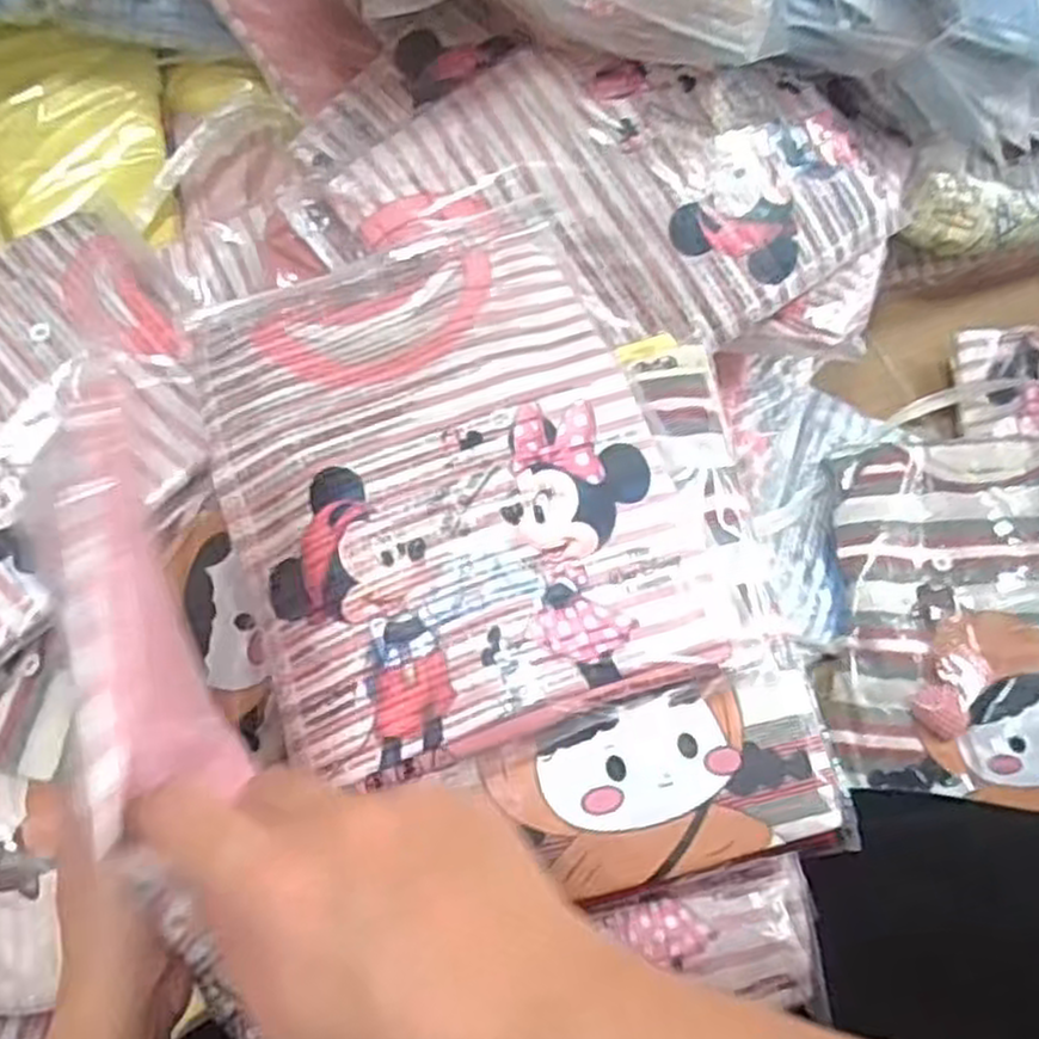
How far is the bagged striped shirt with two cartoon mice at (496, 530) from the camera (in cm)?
47.9
